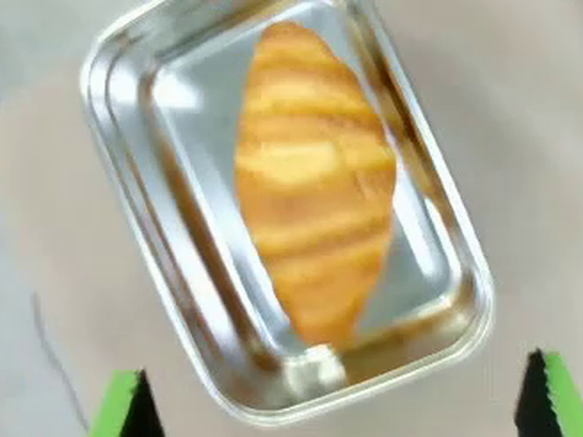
How wide is the bread at x=311, y=194, for grasping purposes in cm? Answer in JSON. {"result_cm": 6.7}
How far from the camera would you say the container at x=135, y=63 is in cm? Answer in JSON. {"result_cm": 28.4}
Next: overall length of the bread at x=311, y=194. Answer in cm. Answer in JSON. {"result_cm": 12.4}
What's the depth to the bread at x=311, y=194 in cm? Answer in JSON. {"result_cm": 25.9}
